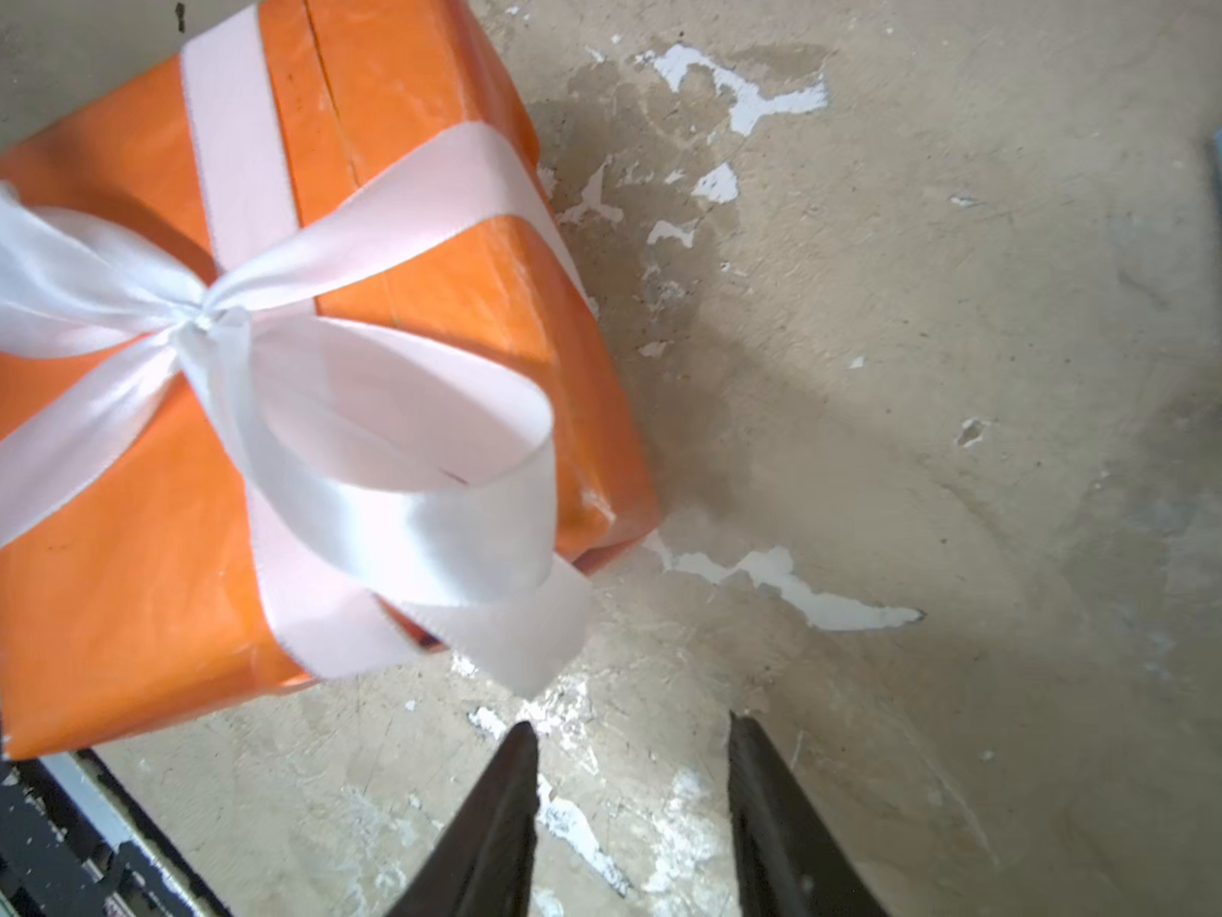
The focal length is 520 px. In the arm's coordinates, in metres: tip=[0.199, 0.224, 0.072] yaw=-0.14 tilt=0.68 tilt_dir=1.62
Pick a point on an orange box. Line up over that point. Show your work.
Orange box: pixel (132, 638)
Going straight down, the gripper lands at: (665, 679)
Error right in the image ≈ -0.092 m
Error up in the image ≈ 0.018 m
Image right, in the arm's axes = (cos(yaw), sin(yaw)) = (cos(-0.14), sin(-0.14)) = (0.990, -0.140)
Image up, in the arm's axes = (-sin(yaw), cos(yaw)) = (0.140, 0.990)
Move = error right × image right + error up × image up = -0.092 × (0.990, -0.140) + 0.018 × (0.140, 0.990) = (-0.089, 0.031) m
New position = tip + move = (0.199, 0.224) + (-0.089, 0.031) = (0.110, 0.255) m
Length of the move = √((-0.089)² + 0.031²) = 0.094 m
Already lined up (within 0.02 m)? 0.094 ≥ 0.02, so no
